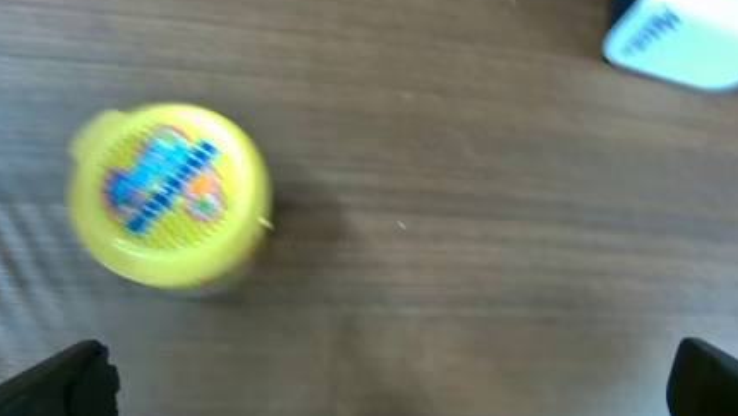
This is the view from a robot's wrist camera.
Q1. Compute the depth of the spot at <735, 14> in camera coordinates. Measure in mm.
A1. 261

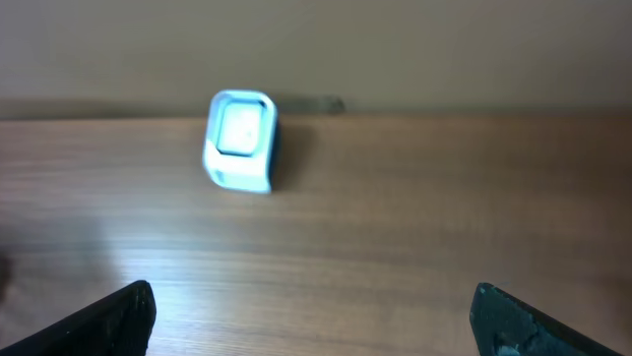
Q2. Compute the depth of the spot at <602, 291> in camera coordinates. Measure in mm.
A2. 386

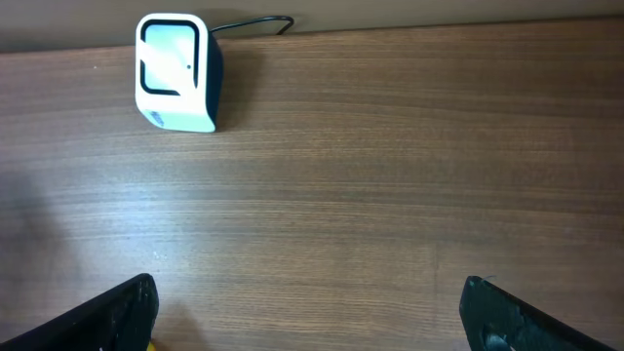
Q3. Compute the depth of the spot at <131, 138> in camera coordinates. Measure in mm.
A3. 433

